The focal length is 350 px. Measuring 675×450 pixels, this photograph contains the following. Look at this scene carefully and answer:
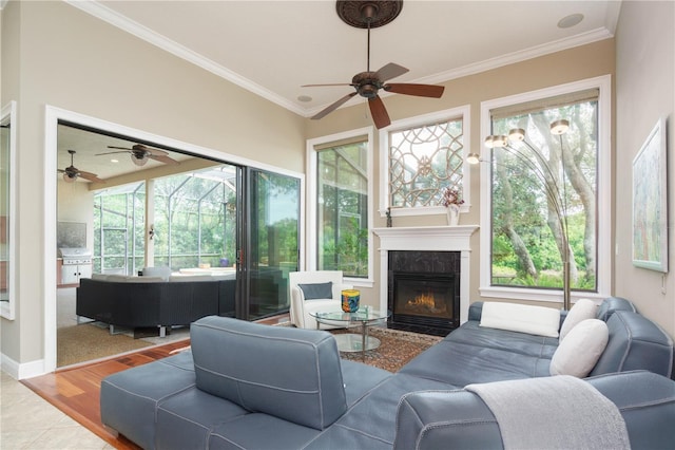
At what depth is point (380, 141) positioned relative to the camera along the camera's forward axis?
207 inches

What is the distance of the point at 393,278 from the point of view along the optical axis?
496 centimetres

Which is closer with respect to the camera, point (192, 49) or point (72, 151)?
point (192, 49)

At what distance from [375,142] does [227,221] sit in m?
5.78

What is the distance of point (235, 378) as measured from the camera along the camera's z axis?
1.47 m

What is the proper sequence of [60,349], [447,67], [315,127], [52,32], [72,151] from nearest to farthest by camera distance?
[52,32]
[60,349]
[447,67]
[315,127]
[72,151]

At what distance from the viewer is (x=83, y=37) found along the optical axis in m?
3.31

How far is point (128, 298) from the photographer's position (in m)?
4.25

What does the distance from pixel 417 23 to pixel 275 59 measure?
5.66 feet

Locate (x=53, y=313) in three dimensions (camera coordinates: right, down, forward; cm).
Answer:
(-245, 76, 306)

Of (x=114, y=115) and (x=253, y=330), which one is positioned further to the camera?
(x=114, y=115)

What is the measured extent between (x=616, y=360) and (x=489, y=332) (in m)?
1.53

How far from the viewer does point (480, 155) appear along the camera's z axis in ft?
14.6

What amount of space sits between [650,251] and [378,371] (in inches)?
68.3

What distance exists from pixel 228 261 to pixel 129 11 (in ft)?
22.2

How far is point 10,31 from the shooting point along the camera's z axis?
313cm

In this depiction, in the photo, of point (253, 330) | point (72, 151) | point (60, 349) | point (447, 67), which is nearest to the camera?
point (253, 330)

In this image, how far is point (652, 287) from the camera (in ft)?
7.09

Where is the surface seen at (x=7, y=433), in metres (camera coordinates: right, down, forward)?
(-1.97, 1.24, 2.12)

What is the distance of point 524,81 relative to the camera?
13.8 feet

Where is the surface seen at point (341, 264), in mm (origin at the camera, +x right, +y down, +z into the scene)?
(59, 631, 5660)

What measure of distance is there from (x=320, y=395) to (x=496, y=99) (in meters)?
4.26
